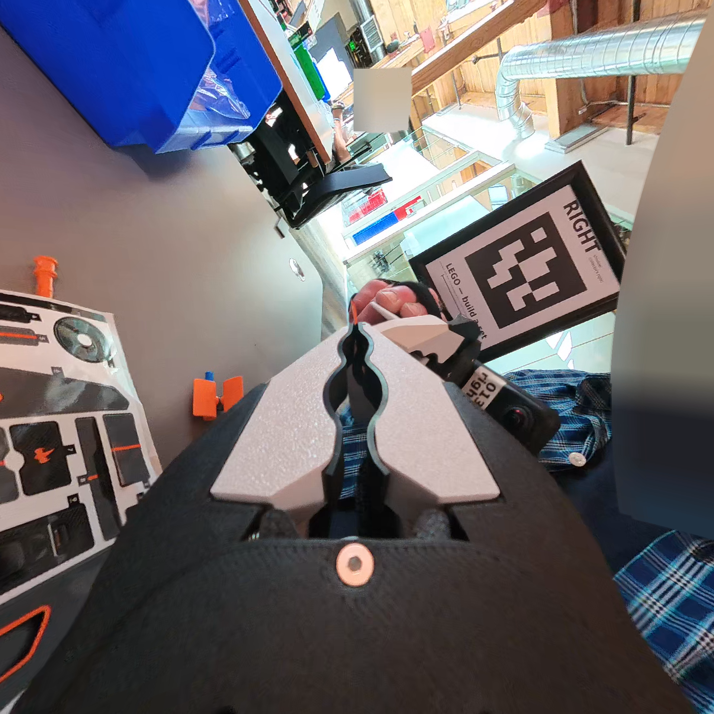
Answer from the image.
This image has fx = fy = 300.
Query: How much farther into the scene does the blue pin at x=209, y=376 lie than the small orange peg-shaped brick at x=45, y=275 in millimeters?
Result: 61 mm
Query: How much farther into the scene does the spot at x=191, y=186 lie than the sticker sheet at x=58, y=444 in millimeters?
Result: 171 mm
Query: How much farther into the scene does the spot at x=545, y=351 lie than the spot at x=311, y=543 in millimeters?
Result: 2958 mm
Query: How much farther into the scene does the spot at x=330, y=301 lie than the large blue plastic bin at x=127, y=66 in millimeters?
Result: 2740 mm
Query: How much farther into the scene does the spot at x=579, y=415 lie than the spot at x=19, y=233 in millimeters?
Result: 148 mm
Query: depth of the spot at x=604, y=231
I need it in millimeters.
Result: 493 mm
